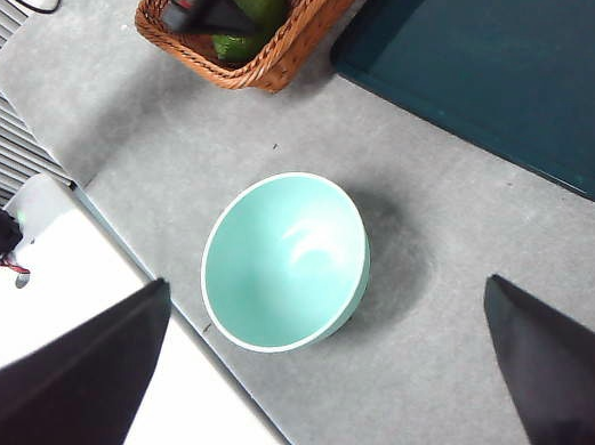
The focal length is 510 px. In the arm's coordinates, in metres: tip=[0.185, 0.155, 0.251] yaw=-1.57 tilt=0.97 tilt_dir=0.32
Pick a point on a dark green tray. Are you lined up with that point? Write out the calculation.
Dark green tray: at (543, 59)
Spot straight below the gripper: (490, 402)
Error right in the image ≈ 0.074 m
Error up in the image ≈ 0.228 m
Image right, in the arm's axes = (cos(yaw), sin(yaw)) = (cos(-1.57), sin(-1.57)) = (0.001, -1.000)
Image up, in the arm's axes = (-sin(yaw), cos(yaw)) = (1.000, 0.001)
Move = error right · image right + error up · image up = 0.074 · (0.001, -1.000) + 0.228 · (1.000, 0.001) = (0.228, -0.074) m
New position = tip + move = (0.185, 0.155) + (0.228, -0.074) = (0.413, 0.081) m
Length of the move = √(0.228² + (-0.074)²) = 0.240 m
Lined up (within 0.02 m)? 0.240 ≥ 0.02, so no
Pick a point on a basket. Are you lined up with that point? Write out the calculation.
Basket: at (316, 8)
Spot straight below the gripper: (490, 402)
Error right in the image ≈ -0.082 m
Error up in the image ≈ 0.286 m
Image right, in the arm's axes = (cos(yaw), sin(yaw)) = (cos(-1.57), sin(-1.57)) = (0.001, -1.000)
Image up, in the arm's axes = (-sin(yaw), cos(yaw)) = (1.000, 0.001)
Move = error right · image right + error up · image up = -0.082 · (0.001, -1.000) + 0.286 · (1.000, 0.001) = (0.286, 0.082) m
New position = tip + move = (0.185, 0.155) + (0.286, 0.082) = (0.471, 0.237) m
Length of the move = √(0.286² + 0.082²) = 0.298 m
Lined up (within 0.02 m)? 0.298 ≥ 0.02, so no
